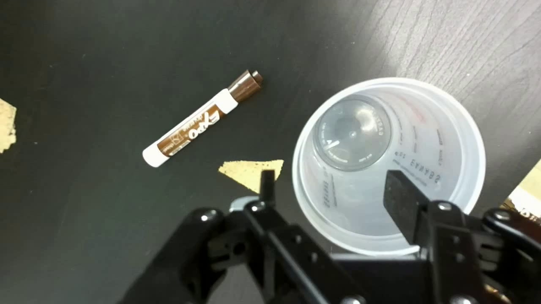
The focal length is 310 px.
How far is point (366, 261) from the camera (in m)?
0.096
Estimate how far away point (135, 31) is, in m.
0.258
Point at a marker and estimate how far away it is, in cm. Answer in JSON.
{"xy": [181, 135], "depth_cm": 26.2}
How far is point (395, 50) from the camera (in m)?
0.245
